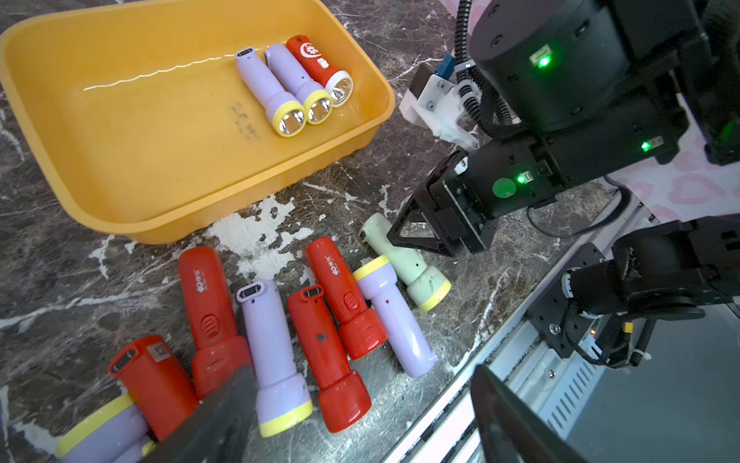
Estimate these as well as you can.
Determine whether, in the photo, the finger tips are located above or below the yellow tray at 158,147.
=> Below
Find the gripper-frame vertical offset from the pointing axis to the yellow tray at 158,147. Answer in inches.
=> Up by 1.2 inches
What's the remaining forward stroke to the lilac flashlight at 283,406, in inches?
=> 2.7 inches
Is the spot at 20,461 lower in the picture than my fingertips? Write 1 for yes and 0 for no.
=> 1
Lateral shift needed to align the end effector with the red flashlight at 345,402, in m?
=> Left by 0.015 metres
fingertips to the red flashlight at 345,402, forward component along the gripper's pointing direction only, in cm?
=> 7.8 centimetres
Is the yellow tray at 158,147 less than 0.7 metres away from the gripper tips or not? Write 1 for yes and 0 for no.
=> 1
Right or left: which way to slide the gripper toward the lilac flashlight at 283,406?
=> Left
